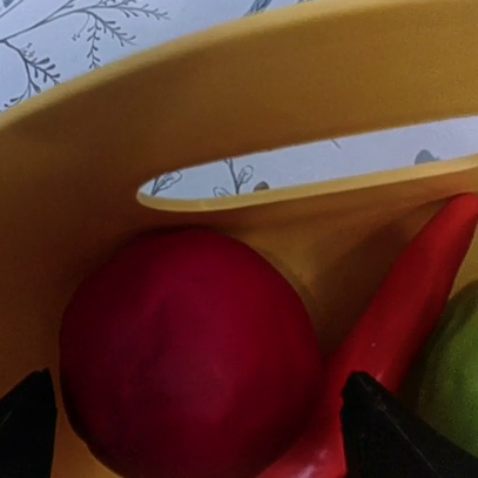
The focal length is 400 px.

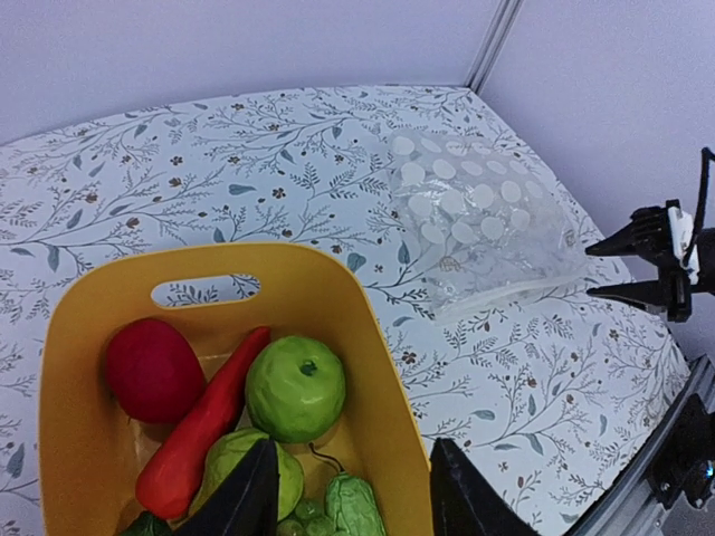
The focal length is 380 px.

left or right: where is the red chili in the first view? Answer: Right
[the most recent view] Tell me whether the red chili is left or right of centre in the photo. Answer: Left
